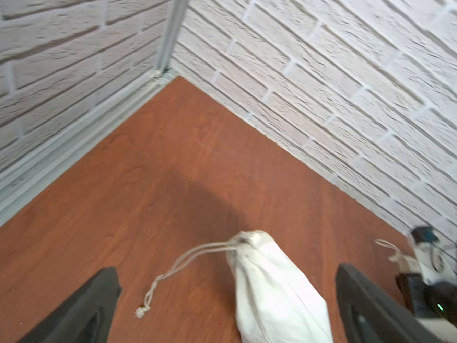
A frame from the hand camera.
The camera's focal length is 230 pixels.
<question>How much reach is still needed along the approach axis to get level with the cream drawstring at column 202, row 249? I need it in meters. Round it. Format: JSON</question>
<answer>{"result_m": 0.21}</answer>
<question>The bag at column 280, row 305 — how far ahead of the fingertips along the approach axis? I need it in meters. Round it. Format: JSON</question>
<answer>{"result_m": 0.10}</answer>
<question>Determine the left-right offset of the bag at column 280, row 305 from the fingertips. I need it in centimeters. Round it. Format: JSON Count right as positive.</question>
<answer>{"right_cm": 6}</answer>
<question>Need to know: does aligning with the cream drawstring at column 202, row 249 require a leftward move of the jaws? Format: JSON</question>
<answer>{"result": true}</answer>
